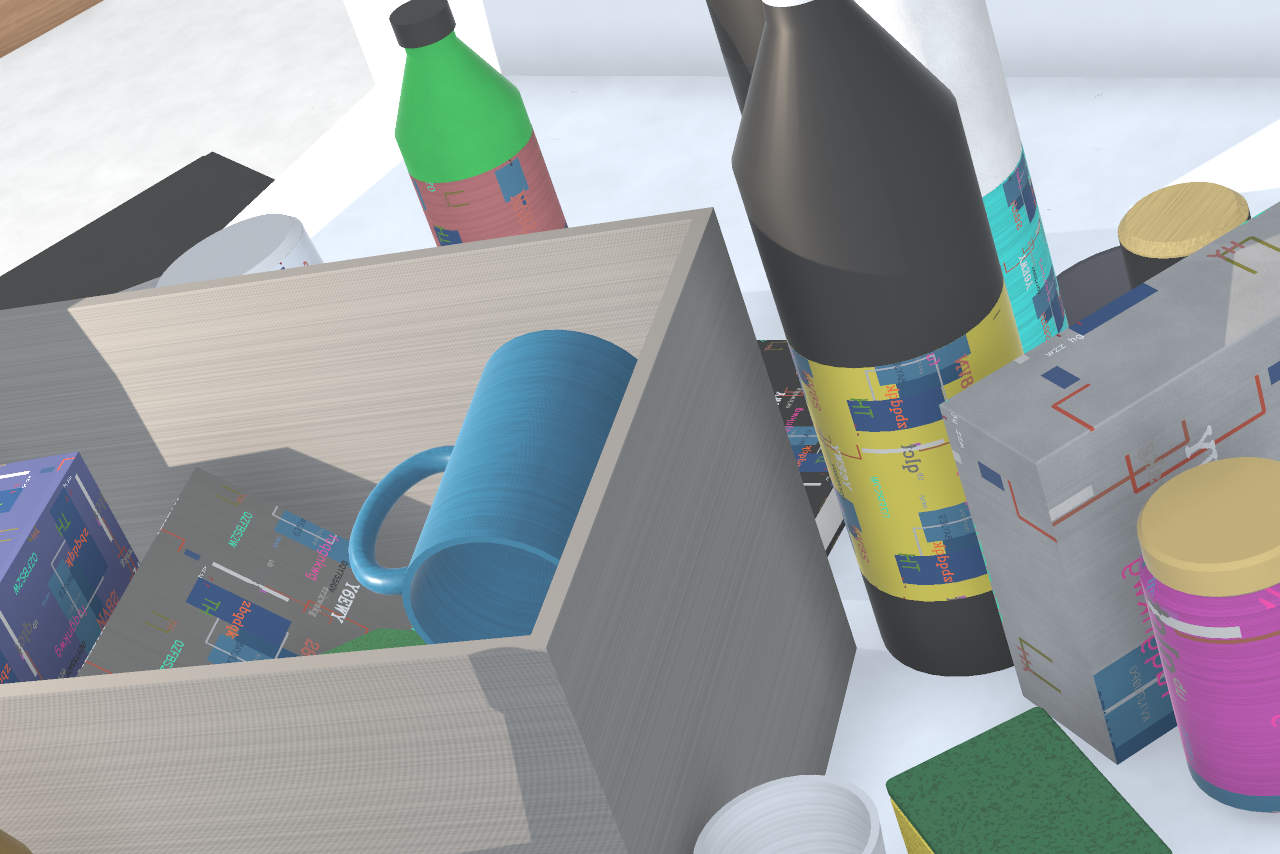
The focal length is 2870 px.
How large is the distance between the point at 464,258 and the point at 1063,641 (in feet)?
0.901

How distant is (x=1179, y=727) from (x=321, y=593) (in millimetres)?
346

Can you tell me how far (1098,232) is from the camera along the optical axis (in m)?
1.423

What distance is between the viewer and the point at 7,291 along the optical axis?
232.4 cm

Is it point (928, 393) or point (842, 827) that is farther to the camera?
point (928, 393)

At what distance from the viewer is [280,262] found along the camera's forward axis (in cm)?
142.1

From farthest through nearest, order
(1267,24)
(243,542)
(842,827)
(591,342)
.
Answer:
1. (1267,24)
2. (243,542)
3. (591,342)
4. (842,827)

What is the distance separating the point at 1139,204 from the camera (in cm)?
117.0

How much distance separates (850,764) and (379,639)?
0.195 m

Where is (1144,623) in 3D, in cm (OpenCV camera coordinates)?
(19.0, 7.4, 107.8)

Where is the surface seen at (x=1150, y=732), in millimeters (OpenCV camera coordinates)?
(196, 117, 1100)

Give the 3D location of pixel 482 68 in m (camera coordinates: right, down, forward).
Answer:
(-0.077, -0.176, 1.410)

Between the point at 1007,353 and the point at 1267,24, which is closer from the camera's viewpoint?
the point at 1007,353

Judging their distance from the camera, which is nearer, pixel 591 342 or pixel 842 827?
pixel 842 827

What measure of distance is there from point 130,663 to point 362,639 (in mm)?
90

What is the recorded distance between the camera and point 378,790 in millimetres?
943

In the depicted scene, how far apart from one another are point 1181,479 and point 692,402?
7.04 inches

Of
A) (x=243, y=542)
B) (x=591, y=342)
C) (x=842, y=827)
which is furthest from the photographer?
(x=243, y=542)

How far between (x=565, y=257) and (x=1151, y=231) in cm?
23.7

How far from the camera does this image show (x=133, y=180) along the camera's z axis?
11.814 feet

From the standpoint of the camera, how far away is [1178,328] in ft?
3.498

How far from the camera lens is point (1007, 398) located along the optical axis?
3.483 feet

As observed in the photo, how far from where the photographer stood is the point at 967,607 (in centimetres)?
114.9
